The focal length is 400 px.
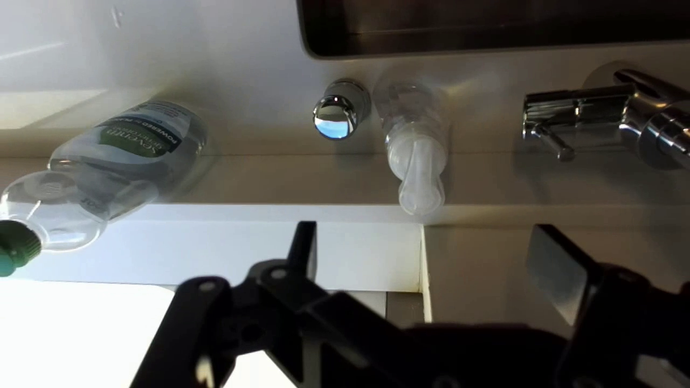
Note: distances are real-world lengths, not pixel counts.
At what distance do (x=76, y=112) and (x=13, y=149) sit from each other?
11.0cm

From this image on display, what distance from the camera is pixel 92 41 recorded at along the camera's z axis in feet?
1.276

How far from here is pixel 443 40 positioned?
0.499 meters

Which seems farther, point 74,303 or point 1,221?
point 74,303

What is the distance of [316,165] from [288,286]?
0.984ft

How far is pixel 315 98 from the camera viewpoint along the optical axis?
396mm

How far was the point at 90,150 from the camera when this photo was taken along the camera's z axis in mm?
308

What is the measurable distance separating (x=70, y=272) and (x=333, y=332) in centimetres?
45.9

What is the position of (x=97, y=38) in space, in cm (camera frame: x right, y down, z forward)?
(-24.5, -15.3, 38.7)

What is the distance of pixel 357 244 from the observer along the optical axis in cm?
35.9

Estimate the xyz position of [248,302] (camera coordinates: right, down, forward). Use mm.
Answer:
(-28, 30, 111)

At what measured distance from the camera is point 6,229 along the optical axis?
10.19 inches

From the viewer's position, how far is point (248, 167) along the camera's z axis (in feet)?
1.353

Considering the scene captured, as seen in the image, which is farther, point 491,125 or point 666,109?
point 491,125

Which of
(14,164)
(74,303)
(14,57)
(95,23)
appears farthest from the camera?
(74,303)

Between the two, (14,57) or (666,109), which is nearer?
(666,109)

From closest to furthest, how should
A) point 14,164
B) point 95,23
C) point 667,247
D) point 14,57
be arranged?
1. point 667,247
2. point 95,23
3. point 14,57
4. point 14,164

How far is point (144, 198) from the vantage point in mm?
331

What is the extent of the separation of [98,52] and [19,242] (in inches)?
8.72

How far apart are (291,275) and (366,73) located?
300 mm

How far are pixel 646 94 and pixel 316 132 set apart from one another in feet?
0.921

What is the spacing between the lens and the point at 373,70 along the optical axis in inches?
14.83

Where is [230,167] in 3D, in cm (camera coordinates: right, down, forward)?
(-12.3, -2.8, 41.3)
